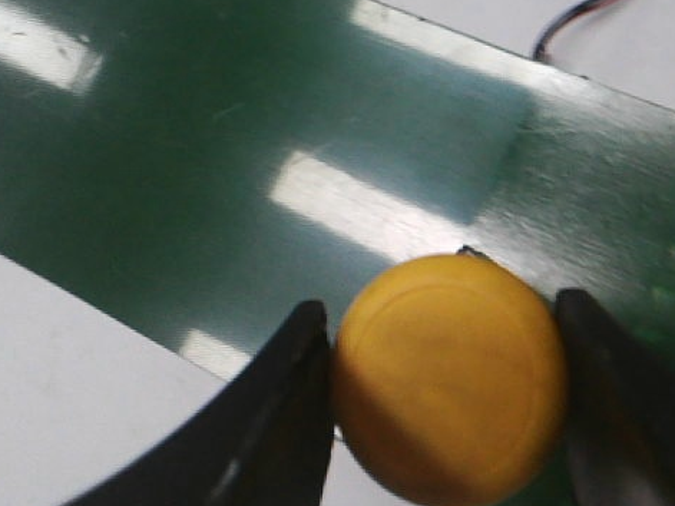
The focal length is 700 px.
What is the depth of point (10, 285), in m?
0.351
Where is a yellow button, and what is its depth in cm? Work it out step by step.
Location: (450, 373)
Endpoints: (333, 382), (565, 382)
Span in the image = 565 - 333 = 232 px
Actual span ≈ 3.4 cm
Distance = focal length * actual span / span in the image = 700 * 3.4 / 232 = 10.3 cm
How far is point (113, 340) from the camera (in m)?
0.335
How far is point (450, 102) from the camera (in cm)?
25.4
